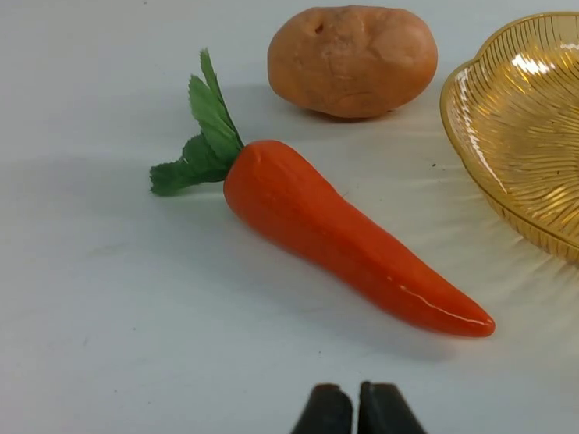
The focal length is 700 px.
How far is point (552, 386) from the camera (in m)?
0.267
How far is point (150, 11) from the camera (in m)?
0.518
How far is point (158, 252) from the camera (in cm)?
32.4
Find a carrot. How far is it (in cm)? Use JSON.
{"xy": [282, 197], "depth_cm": 30.1}
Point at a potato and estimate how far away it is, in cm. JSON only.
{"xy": [351, 55], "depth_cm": 36.4}
